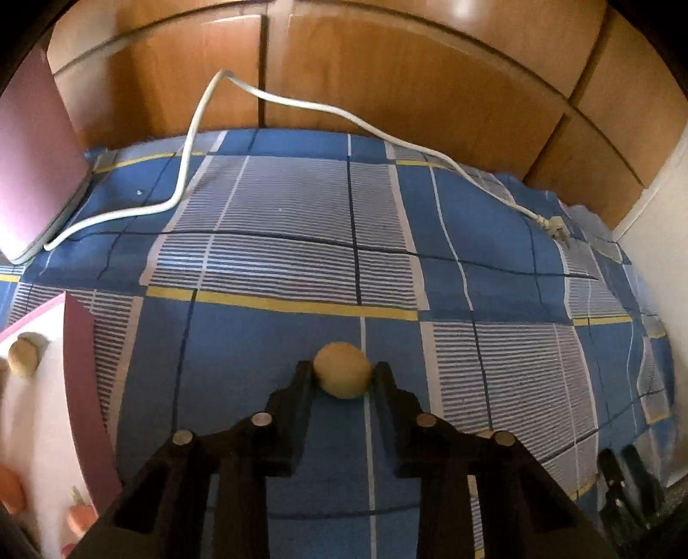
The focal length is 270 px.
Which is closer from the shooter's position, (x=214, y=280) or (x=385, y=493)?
(x=385, y=493)

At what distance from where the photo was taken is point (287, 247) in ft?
0.533

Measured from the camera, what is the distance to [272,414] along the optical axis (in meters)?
0.078

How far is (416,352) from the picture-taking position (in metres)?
0.144

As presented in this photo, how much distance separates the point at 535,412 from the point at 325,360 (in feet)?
0.496

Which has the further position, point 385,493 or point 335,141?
point 335,141

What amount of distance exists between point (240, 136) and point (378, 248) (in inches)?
7.64

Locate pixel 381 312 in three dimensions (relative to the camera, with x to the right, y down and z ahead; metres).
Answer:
(0.023, 0.008, 0.153)

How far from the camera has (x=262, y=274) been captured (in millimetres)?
149

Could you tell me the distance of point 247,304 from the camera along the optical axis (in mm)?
138

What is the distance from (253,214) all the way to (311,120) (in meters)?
0.162

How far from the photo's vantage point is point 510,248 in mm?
202

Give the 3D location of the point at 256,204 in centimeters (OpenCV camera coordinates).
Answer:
(-6.2, -6.9, 17.7)

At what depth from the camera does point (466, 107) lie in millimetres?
230

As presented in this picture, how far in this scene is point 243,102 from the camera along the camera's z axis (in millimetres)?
222

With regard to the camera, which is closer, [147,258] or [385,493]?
[385,493]

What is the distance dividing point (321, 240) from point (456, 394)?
0.419 ft

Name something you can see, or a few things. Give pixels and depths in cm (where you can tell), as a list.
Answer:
- pink-edged box [80, 344]
- small yellowish fruit [342, 369]: 11.1 cm
